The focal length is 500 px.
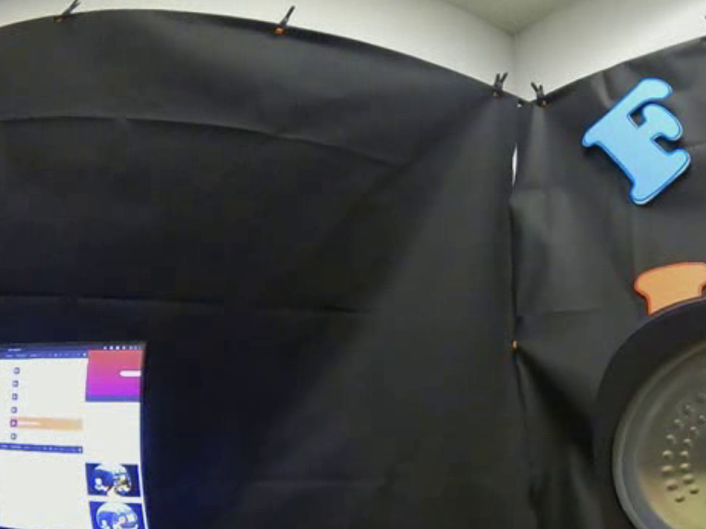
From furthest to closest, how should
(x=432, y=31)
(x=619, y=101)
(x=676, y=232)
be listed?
(x=432, y=31) > (x=619, y=101) > (x=676, y=232)

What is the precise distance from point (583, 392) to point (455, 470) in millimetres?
299

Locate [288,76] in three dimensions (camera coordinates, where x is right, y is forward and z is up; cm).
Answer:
(-17.6, 97.2, 45.0)

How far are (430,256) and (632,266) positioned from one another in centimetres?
40.6

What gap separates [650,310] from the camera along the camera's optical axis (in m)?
0.771

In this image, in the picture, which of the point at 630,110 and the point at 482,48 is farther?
the point at 482,48

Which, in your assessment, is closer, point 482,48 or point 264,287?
point 264,287

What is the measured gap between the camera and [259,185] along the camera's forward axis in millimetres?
893

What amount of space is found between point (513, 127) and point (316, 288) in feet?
2.413

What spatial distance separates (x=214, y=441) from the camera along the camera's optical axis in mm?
746

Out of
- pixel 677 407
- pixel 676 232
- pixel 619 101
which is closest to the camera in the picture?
pixel 677 407

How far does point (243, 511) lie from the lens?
0.714 m

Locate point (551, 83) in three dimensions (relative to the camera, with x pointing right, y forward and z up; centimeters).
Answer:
(49.0, 123.7, 61.7)

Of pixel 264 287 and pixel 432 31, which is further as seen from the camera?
pixel 432 31

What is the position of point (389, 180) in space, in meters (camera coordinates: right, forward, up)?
(0.065, 1.009, 0.197)

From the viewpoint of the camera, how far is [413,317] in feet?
3.011

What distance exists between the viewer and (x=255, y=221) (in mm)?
875

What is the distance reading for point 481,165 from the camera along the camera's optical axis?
112.1 cm

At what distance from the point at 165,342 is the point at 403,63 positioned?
86.3cm

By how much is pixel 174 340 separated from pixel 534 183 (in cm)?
86.3

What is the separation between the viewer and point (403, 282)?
940 mm

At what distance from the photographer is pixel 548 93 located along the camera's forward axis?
3.941ft

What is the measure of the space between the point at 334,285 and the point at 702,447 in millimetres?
724
